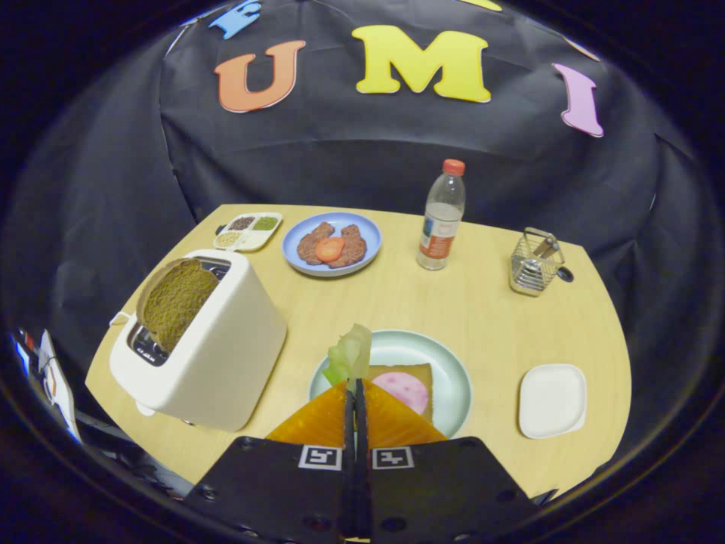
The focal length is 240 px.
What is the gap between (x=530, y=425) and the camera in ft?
0.706

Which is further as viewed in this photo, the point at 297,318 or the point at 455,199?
the point at 297,318

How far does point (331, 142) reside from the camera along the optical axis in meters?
0.607

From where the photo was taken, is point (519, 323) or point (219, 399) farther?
point (519, 323)

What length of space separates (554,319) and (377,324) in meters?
0.350

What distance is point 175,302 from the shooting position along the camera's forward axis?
0.183m

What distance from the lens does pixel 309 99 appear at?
503 millimetres

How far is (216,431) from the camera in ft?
0.761

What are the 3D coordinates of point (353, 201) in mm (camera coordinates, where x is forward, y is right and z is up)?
(742, -30, 256)

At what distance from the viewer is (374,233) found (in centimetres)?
51.8

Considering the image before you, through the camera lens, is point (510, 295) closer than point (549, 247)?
No

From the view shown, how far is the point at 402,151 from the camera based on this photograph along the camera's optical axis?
0.601 meters

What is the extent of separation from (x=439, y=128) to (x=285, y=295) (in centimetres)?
61.4

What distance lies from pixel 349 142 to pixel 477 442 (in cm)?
74.0

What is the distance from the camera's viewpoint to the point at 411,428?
0.267 ft

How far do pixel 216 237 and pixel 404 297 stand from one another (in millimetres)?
481

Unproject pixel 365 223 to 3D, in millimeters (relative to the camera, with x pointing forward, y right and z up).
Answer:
(545, 8, 127)
